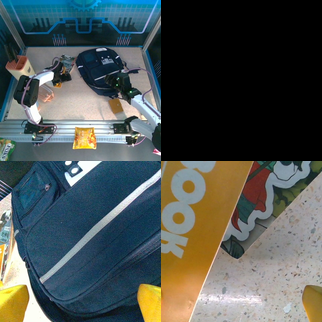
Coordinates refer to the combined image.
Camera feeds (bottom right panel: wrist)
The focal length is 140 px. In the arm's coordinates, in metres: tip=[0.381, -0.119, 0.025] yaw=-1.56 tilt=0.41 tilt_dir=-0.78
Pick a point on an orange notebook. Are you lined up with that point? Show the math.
Orange notebook: pixel (184, 224)
Where the gripper would land: (225, 283)
Gap right in the image: about -0.027 m
Gap up in the image: about 0.044 m
Image right, in the arm's axes = (cos(yaw), sin(yaw)) = (cos(-1.56), sin(-1.56)) = (0.011, -1.000)
Image up, in the arm's axes = (-sin(yaw), cos(yaw)) = (1.000, 0.011)
Move = gap right * image right + gap up * image up = -0.027 * (0.011, -1.000) + 0.044 * (1.000, 0.011) = (0.044, 0.027) m
New position = tip + move = (0.381, -0.119) + (0.044, 0.027) = (0.425, -0.092) m
Distance to move = sqrt(0.044^2 + 0.027^2) = 0.052 m
Lined up (within 0.02 m)? 0.052 >= 0.02, so no
